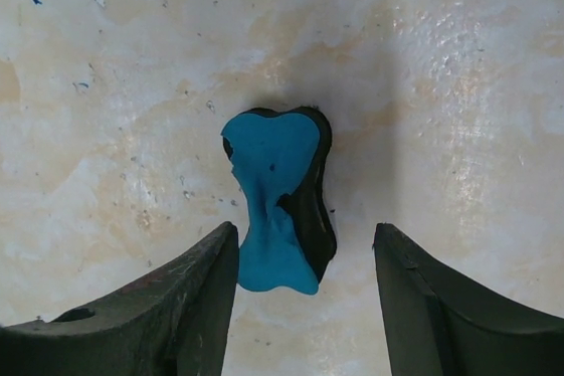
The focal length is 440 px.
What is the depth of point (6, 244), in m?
0.21
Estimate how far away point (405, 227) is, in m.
0.19
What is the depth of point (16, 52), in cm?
17.5
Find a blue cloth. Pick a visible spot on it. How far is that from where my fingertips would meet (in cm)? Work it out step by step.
Where the fingertips would meet: at (309, 230), depth ≈ 14.9 cm
Blue cloth: at (274, 142), depth ≈ 15.5 cm
Ahead = object depth − fingertip depth = 15.5 − 14.9 = 0.6 cm
Right of the fingertips ≈ -1.2 cm
Down from the fingertips ≈ -3.1 cm
Straight-line distance = √(ahead² + right² + down²) = √(0.6² + (-1.2)² + (-3.1)²) = 3.4 cm
